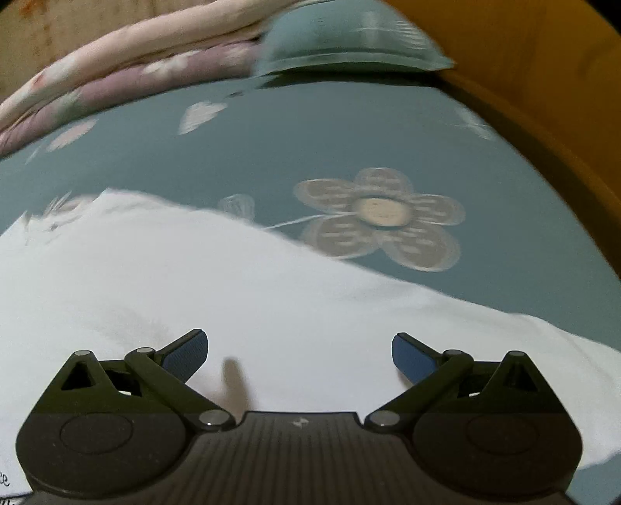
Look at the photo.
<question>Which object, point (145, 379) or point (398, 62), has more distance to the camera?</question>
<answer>point (398, 62)</answer>
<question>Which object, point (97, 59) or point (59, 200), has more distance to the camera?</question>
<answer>point (97, 59)</answer>
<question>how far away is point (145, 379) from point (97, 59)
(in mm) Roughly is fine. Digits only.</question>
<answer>851</answer>
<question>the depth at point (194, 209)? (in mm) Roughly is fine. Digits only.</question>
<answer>262</answer>
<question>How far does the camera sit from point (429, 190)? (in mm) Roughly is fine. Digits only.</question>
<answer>280</answer>
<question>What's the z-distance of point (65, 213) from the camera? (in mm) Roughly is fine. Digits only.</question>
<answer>270</answer>
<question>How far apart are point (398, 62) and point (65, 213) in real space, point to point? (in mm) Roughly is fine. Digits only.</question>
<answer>678</answer>
